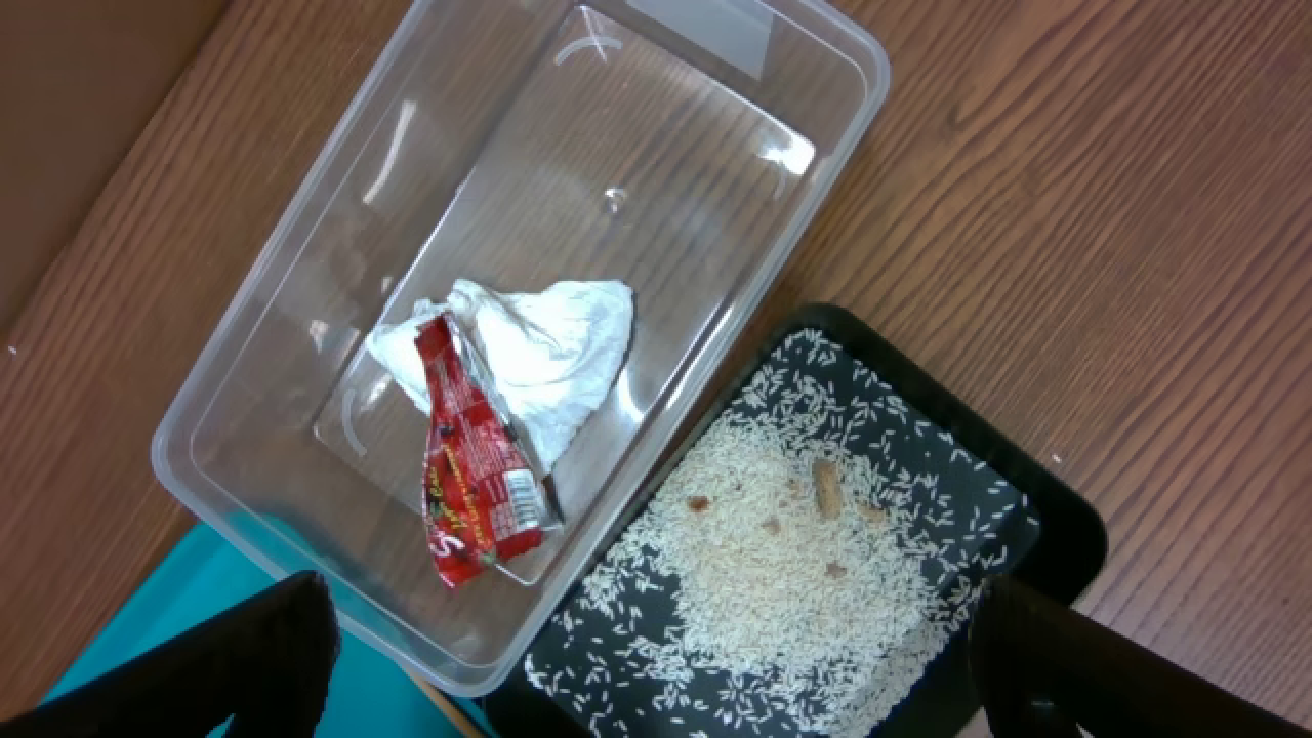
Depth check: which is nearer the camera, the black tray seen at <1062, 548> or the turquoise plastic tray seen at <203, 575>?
the black tray
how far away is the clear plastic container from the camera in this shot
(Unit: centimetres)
about 36.4 cm
